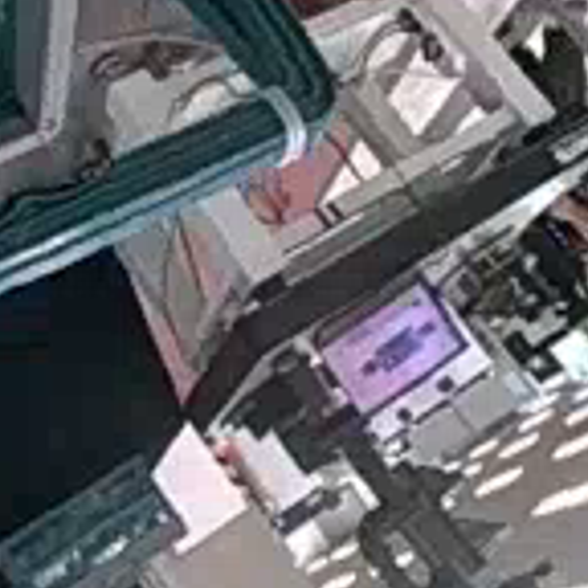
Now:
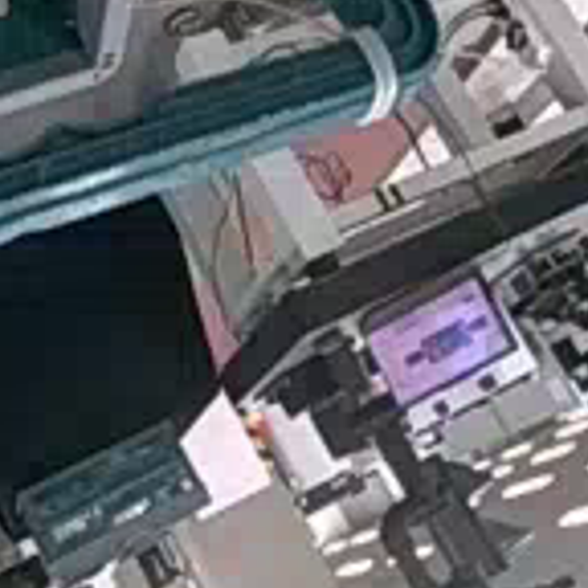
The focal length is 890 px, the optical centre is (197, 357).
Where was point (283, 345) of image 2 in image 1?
[242, 369]
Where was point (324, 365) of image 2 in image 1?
[284, 384]
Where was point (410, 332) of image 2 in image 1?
[364, 342]
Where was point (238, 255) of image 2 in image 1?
[188, 286]
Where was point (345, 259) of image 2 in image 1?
[291, 279]
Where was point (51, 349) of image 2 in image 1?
[13, 398]
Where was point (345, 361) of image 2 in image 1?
[304, 378]
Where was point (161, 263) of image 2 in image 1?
[115, 304]
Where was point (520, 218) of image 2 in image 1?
[456, 221]
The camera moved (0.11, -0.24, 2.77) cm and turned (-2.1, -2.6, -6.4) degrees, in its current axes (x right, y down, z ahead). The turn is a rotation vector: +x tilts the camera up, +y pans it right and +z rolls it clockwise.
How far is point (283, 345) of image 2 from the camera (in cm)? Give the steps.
Same point in image 1: (242, 369)
Lens distortion: small
With the camera's turn undone = (242, 369) rotated by (2.1, 2.6, 6.4) degrees = (283, 344)
Shift in y = 344 - 345 = -1 px, too small to triangulate
Estimated depth: about 190.2 cm
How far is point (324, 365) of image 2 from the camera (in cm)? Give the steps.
Same point in image 1: (284, 384)
Lens distortion: small
With the camera's turn undone = (284, 384) rotated by (2.1, 2.6, 6.4) degrees = (323, 363)
Shift in y = 363 - 365 = -2 px, too small to triangulate
Estimated depth: about 206.7 cm
